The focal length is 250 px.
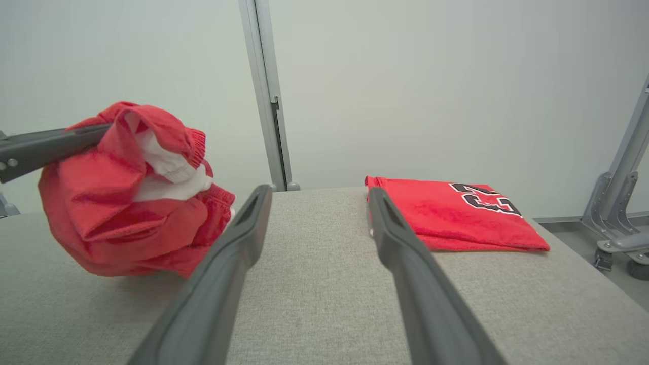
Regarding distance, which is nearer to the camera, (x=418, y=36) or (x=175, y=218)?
(x=175, y=218)

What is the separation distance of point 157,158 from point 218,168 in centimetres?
60.9

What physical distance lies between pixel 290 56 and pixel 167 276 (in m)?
0.545

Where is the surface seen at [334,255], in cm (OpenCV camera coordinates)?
(1.5, 9.1, 29.6)

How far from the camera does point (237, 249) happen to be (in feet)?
0.245

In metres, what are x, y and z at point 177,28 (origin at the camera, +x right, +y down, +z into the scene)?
(-0.354, -0.370, 0.589)

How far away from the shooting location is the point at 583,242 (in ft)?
2.335

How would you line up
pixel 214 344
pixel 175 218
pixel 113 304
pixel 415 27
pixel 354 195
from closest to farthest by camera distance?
pixel 214 344 → pixel 175 218 → pixel 113 304 → pixel 354 195 → pixel 415 27

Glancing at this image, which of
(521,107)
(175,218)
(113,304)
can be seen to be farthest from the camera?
(521,107)

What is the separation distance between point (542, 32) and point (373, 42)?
414 mm

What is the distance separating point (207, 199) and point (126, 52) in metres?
0.653

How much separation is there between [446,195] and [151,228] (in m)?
0.357

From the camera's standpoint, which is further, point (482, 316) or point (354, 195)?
point (354, 195)

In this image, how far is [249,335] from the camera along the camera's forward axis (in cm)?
21.6

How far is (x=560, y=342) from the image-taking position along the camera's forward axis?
7.48 inches

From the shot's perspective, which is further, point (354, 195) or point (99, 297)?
point (354, 195)

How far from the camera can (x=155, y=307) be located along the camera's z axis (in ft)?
0.805

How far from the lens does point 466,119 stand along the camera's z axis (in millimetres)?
671

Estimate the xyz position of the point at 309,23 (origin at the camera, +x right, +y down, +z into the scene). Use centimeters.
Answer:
(-3.2, -37.3, 58.1)

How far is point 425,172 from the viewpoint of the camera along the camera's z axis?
74.2 centimetres

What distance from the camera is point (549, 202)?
2.547ft

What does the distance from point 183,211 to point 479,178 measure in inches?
31.87

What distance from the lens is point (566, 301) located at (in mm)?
224
